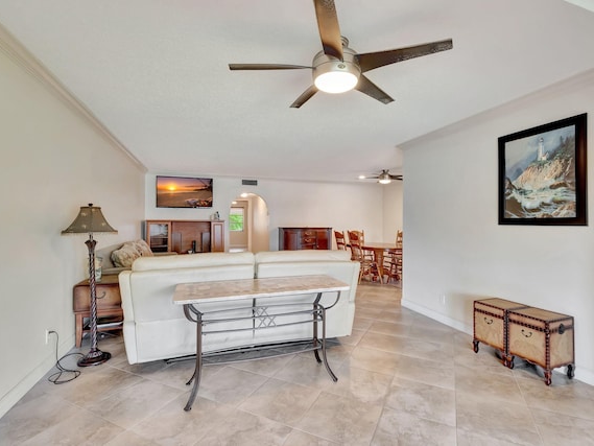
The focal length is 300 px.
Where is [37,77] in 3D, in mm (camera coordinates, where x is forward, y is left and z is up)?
(2377, 1974, 1106)

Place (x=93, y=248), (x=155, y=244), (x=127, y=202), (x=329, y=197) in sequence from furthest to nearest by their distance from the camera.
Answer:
1. (x=329, y=197)
2. (x=155, y=244)
3. (x=127, y=202)
4. (x=93, y=248)

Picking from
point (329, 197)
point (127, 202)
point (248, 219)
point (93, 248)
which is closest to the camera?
point (93, 248)

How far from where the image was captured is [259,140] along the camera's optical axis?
4.33 metres

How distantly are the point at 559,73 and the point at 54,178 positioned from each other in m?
4.22

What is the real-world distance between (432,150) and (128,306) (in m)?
3.85

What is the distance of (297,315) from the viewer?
297 cm

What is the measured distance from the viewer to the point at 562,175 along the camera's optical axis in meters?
2.45

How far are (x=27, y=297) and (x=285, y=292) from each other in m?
1.88

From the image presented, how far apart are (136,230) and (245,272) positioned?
14.9 feet

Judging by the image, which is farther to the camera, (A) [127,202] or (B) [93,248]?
(A) [127,202]

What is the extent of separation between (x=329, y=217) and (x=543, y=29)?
692 cm

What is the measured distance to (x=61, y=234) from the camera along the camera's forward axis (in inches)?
108

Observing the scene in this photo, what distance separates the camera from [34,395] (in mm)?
2229

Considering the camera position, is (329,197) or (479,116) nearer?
(479,116)

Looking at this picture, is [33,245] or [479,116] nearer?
[33,245]

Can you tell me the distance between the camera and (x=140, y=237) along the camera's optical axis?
22.2ft

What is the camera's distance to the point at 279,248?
8.02m

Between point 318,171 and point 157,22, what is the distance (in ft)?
17.3

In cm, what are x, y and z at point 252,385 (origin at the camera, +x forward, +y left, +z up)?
(234, 34, -126)

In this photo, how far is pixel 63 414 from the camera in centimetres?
202

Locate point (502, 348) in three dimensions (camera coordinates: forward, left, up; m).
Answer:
(2.58, -1.83, -1.11)

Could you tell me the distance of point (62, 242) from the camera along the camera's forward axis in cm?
284
